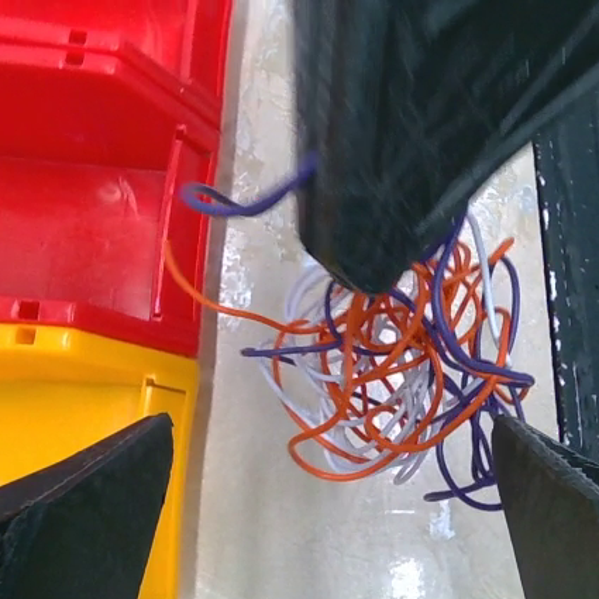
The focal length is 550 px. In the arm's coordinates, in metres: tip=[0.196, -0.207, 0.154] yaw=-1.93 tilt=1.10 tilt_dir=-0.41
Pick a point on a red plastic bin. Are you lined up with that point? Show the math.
Red plastic bin: pixel (47, 158)
Where the gripper would land if it went straight down: (314, 460)
Error right in the image ≈ -0.150 m
Error up in the image ≈ 0.158 m
Image right, in the arm's axes = (cos(yaw), sin(yaw)) = (cos(-1.93), sin(-1.93)) = (-0.352, -0.936)
Image up, in the arm's axes = (-sin(yaw), cos(yaw)) = (0.936, -0.352)
Move = error right × image right + error up × image up = -0.150 × (-0.352, -0.936) + 0.158 × (0.936, -0.352) = (0.201, 0.085) m
New position = tip + move = (0.196, -0.207) + (0.201, 0.085) = (0.397, -0.122) m
Distance to move = √(0.201² + 0.085²) = 0.218 m
Lined up (within 0.02 m)? 0.218 ≥ 0.02, so no
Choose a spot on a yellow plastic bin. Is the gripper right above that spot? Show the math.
Yellow plastic bin: pixel (3, 400)
Where the gripper would land if it went straight down: (314, 460)
Error right in the image ≈ -0.155 m
Error up in the image ≈ 0.026 m
Image right, in the arm's axes = (cos(yaw), sin(yaw)) = (cos(-1.93), sin(-1.93)) = (-0.352, -0.936)
Image up, in the arm's axes = (-sin(yaw), cos(yaw)) = (0.936, -0.352)
Move = error right × image right + error up × image up = -0.155 × (-0.352, -0.936) + 0.026 × (0.936, -0.352) = (0.079, 0.136) m
New position = tip + move = (0.196, -0.207) + (0.079, 0.136) = (0.275, -0.071) m
Distance to move = √(0.079² + 0.136²) = 0.157 m
Lined up (within 0.02 m)? 0.157 ≥ 0.02, so no
